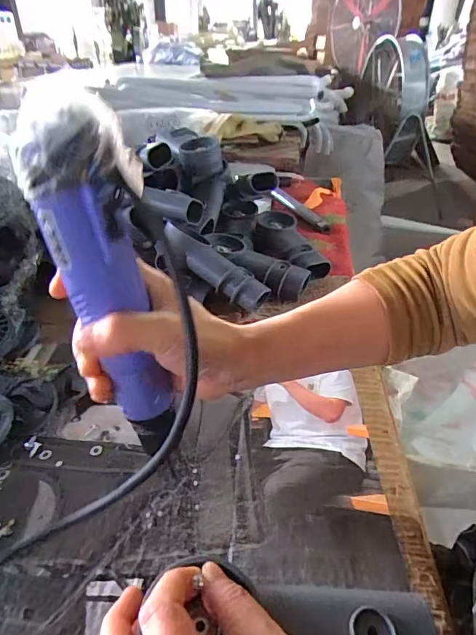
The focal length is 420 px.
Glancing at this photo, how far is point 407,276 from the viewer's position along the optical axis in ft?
1.035

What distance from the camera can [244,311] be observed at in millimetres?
551

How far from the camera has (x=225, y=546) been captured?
1.032ft

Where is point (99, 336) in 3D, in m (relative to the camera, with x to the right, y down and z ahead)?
(-0.076, 0.010, 0.233)

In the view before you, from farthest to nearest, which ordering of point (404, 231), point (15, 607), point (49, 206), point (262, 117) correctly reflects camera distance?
1. point (404, 231)
2. point (262, 117)
3. point (15, 607)
4. point (49, 206)

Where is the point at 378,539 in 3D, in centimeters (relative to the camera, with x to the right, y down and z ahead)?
(10.2, 16.1, 30.8)

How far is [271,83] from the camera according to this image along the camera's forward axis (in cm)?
165.1

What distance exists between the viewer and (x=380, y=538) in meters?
0.308

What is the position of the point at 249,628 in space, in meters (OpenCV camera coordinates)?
(0.006, 0.152, 0.208)

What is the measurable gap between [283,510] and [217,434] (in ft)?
0.313

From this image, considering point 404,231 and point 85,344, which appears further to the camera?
point 404,231

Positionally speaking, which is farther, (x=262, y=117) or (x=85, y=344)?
(x=262, y=117)

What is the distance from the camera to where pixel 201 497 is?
347 mm

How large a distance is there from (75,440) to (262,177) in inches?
20.24

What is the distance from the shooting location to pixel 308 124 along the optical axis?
135.1cm

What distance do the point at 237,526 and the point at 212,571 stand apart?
0.291ft

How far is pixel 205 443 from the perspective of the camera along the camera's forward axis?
391 millimetres

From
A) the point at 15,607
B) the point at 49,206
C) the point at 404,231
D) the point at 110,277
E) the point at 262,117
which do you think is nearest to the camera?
the point at 49,206

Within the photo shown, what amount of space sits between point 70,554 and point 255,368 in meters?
0.189

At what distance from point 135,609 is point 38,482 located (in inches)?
6.55

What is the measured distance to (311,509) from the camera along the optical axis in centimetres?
33.2

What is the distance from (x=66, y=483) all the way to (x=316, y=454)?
0.697ft
